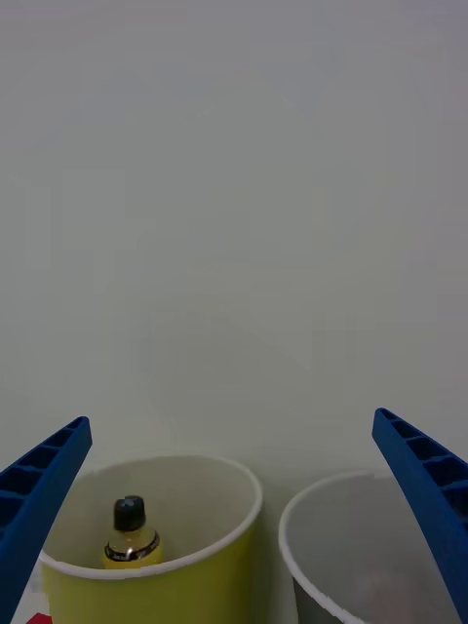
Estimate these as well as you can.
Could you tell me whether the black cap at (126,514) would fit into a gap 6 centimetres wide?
Yes

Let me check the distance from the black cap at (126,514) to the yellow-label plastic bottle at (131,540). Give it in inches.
Close to 0.9 inches.

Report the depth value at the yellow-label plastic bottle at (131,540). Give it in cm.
The camera is 33.3 centimetres from the yellow-label plastic bottle at (131,540).

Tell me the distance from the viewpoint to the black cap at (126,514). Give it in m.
Approximately 0.339 metres.

